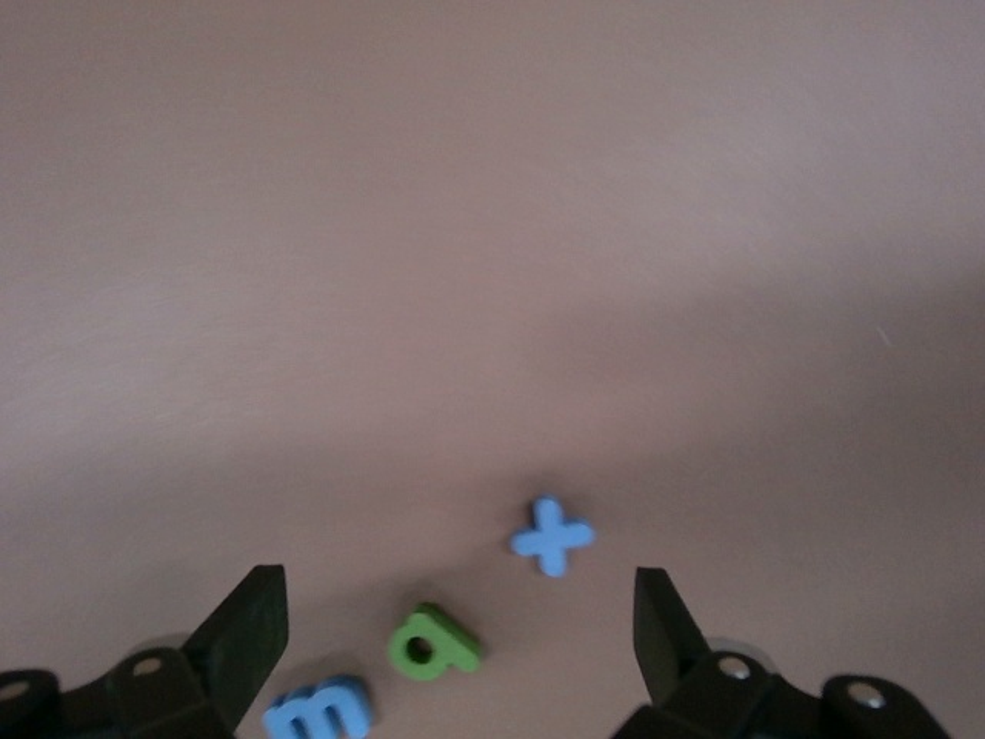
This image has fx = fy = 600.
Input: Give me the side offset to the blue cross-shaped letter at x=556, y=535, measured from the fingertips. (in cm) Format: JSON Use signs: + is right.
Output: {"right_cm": 3.2}
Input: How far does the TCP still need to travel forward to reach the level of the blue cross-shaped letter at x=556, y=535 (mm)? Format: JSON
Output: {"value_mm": 58}
